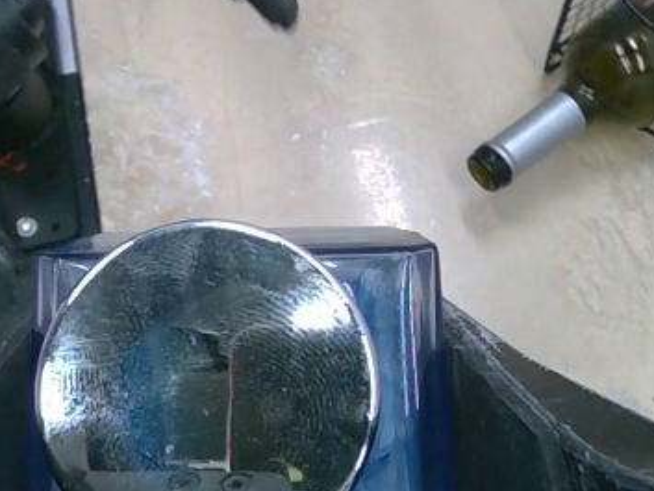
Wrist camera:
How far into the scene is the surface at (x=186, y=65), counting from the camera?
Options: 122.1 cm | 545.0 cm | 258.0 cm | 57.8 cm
57.8 cm
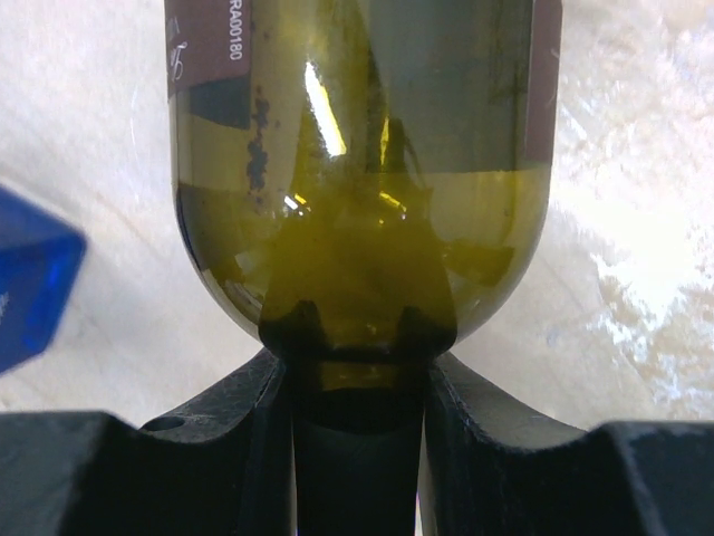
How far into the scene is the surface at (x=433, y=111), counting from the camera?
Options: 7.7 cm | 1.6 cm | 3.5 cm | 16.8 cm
7.7 cm
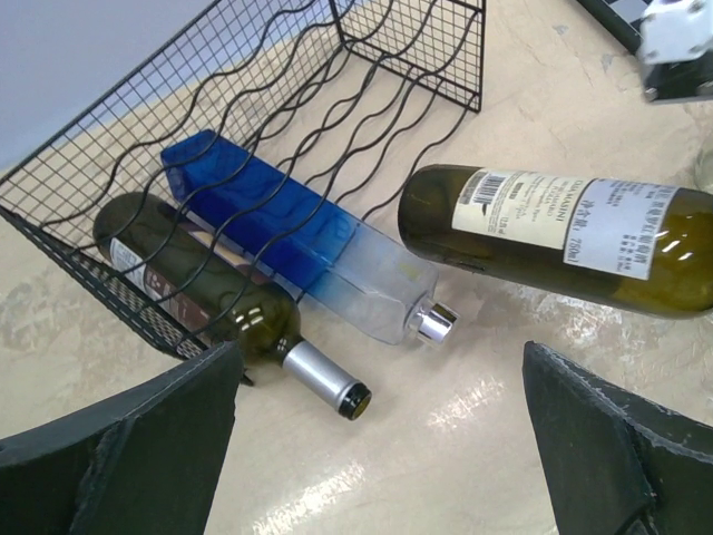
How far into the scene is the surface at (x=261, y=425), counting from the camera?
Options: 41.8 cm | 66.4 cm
41.8 cm
